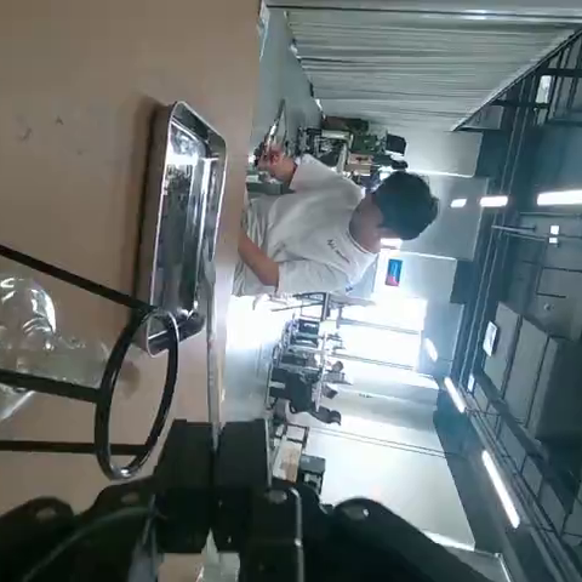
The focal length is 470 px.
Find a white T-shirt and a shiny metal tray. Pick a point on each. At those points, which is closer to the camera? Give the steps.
White T-shirt: at (300, 227), depth ≈ 162.0 cm
Shiny metal tray: at (187, 164), depth ≈ 55.9 cm
Comparison: 55.9 < 162.0
Closer: shiny metal tray
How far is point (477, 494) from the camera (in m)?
5.139
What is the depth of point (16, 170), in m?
0.288
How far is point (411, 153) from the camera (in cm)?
598.2
